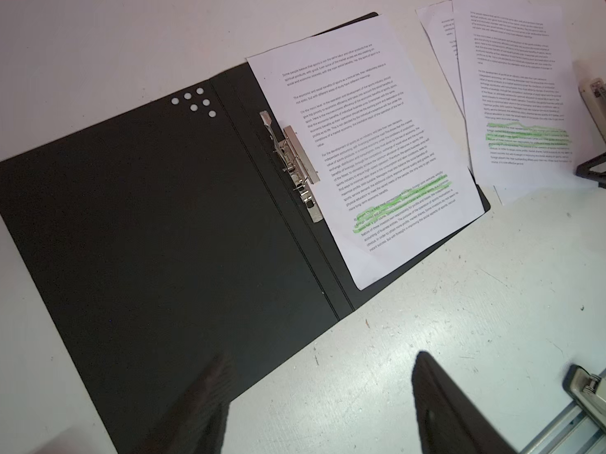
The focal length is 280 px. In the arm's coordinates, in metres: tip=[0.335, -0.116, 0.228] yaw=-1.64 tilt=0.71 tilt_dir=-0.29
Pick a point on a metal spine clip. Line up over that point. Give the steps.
Metal spine clip: at (300, 170)
Going straight down, the gripper lands at: (278, 311)
Offset right in the image ≈ 0.024 m
Offset up in the image ≈ 0.152 m
Image right, in the arm's axes = (cos(yaw), sin(yaw)) = (cos(-1.64), sin(-1.64)) = (-0.069, -0.998)
Image up, in the arm's axes = (-sin(yaw), cos(yaw)) = (0.998, -0.069)
Move = offset right * image right + offset up * image up = 0.024 * (-0.069, -0.998) + 0.152 * (0.998, -0.069) = (0.150, -0.034) m
Target = tip + move = (0.335, -0.116) + (0.150, -0.034) = (0.485, -0.150) m
Length of the move = sqrt(0.150^2 + (-0.034)^2) = 0.154 m
Lined up before the move (within 0.02 m)? 0.154 >= 0.02, so no
